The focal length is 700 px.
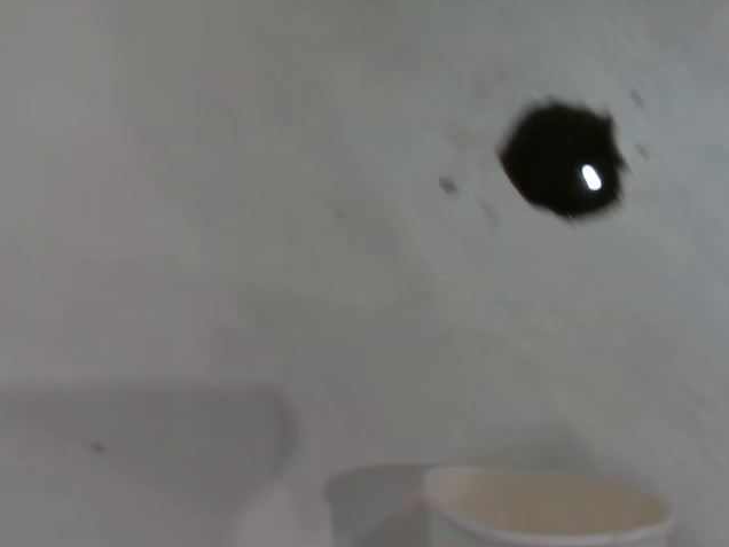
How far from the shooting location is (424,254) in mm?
254

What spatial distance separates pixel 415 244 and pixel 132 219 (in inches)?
4.11

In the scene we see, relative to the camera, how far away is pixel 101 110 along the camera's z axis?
0.869ft

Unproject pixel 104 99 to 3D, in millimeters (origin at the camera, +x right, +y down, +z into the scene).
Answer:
(-98, -66, 266)

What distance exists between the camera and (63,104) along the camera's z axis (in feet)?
0.872

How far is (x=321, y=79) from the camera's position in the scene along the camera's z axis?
26.5cm

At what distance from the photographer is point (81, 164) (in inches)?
10.29

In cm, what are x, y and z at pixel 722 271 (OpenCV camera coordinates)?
(12.6, -0.1, 25.0)

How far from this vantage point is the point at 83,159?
262 mm

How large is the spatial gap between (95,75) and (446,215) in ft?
0.469

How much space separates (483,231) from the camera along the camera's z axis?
25.4cm

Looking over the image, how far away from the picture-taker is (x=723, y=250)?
251 millimetres

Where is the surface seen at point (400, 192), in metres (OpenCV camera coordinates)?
(0.013, -0.030, 0.257)

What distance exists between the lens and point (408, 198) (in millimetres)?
257
